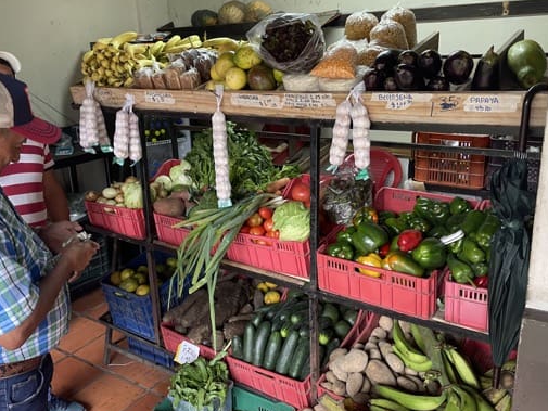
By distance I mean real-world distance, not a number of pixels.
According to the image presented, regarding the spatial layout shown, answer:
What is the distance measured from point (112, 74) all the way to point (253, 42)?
92cm

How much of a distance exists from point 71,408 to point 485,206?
2.47 meters

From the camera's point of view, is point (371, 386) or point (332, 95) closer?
point (332, 95)

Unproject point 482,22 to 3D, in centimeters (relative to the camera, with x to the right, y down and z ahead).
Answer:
(177, -156, 451)

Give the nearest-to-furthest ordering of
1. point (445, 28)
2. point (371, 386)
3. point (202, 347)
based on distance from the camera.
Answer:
1. point (371, 386)
2. point (202, 347)
3. point (445, 28)

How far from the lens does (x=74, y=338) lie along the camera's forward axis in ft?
12.3

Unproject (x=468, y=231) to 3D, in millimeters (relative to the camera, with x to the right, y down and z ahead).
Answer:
(746, 100, 2043)

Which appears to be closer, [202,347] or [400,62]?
[400,62]

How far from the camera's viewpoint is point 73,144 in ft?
14.0

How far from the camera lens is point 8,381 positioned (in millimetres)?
1723

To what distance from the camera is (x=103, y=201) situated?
308 cm

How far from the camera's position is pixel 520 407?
1.39 metres

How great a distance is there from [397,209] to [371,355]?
78cm

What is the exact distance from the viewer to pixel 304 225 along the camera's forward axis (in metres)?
2.33

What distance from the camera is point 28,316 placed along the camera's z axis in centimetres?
150

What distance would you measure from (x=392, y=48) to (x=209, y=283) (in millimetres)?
1303

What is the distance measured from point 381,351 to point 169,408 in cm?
108

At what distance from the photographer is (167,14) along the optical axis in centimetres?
567

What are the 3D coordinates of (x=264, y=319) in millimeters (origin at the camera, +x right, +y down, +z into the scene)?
(-51, 586, 2707)

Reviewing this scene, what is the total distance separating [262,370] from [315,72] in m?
1.41

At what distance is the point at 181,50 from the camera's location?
9.98 ft

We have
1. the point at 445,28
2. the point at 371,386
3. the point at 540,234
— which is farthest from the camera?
the point at 445,28
